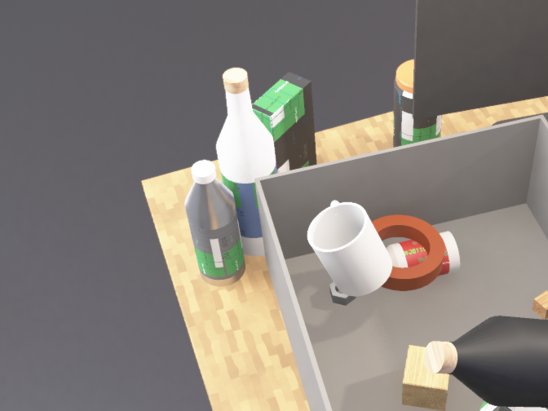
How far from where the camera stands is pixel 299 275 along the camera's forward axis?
4.246 ft

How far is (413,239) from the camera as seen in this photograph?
1243 mm

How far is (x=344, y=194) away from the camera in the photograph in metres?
1.25

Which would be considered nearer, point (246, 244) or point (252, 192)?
point (252, 192)

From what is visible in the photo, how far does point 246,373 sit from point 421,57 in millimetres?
480

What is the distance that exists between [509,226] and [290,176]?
0.35 meters

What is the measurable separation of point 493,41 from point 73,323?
156.5 centimetres

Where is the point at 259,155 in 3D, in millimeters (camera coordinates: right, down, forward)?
(-18, -65, 1195)

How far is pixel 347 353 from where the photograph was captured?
1.20 metres

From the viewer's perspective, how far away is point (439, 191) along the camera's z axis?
1.29 m

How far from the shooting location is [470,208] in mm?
1330

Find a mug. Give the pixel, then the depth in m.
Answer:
[355, 258], 1.103 m

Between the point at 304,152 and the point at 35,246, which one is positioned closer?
the point at 304,152

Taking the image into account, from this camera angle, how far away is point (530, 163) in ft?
4.23

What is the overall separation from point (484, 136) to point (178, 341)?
4.416 feet

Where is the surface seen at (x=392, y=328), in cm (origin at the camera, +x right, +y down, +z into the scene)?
(15.8, 16.3, 121.9)

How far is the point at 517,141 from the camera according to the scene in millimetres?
1252
